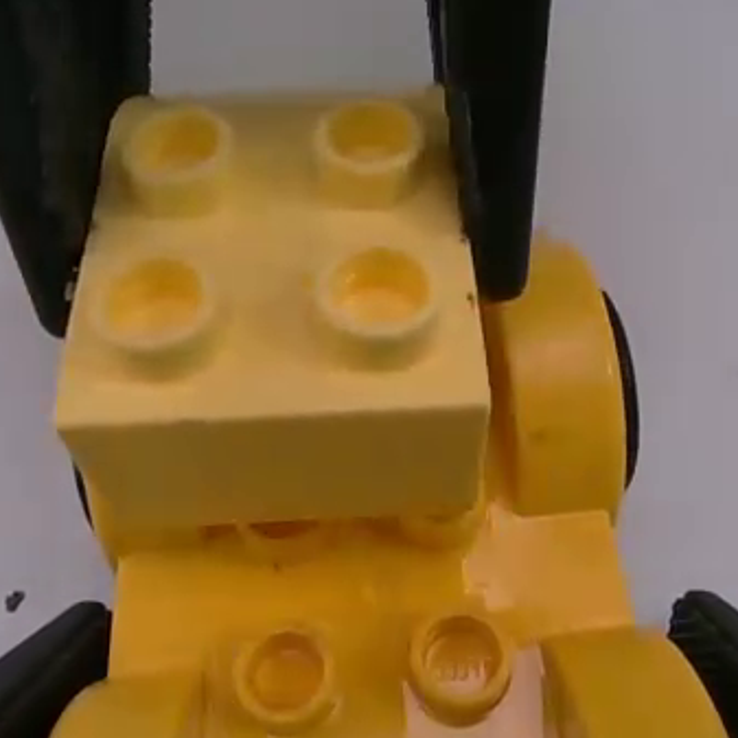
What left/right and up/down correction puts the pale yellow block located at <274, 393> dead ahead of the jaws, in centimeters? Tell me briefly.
Roughly 0.9 cm to the left and 4.2 cm up.

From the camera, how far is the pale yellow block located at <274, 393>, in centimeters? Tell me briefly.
Looks like 6.1 cm.

